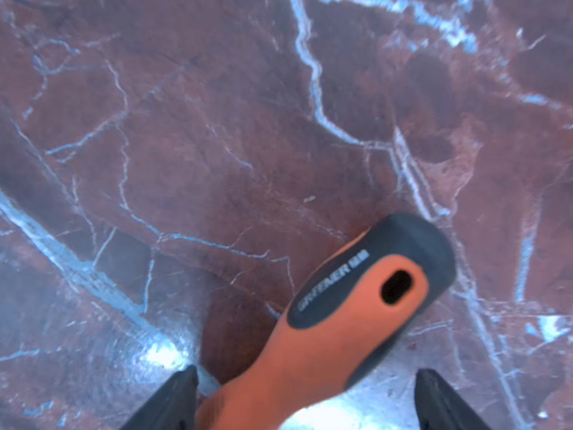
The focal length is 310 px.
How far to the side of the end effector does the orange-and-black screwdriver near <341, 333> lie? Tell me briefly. 1.0 cm right to line up with the orange-and-black screwdriver near <341, 333>.
